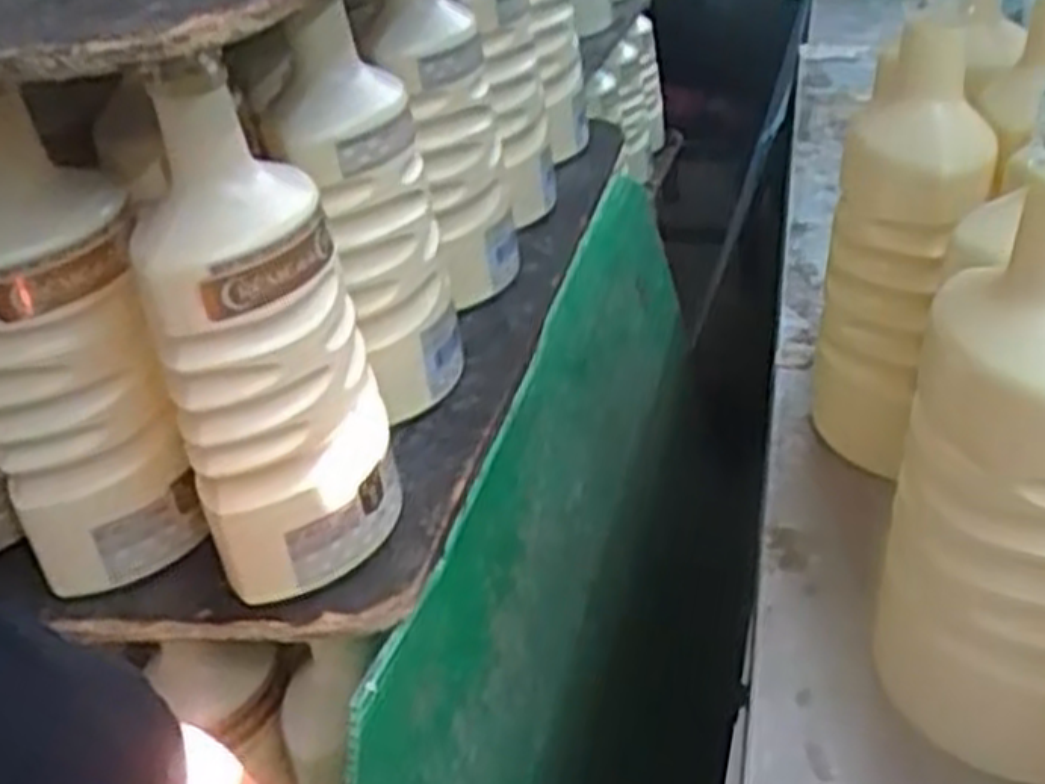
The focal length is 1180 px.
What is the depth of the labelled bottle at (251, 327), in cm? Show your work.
Endpoints: (172, 64), (326, 584)
True size: about 22.2 cm
Apparent size = sqrt((326 - 172)^2 + (584 - 64)^2) = 542 px
Depth = focal length * true size / apparent size = 1180 * 22.2 / 542 = 48.3 cm
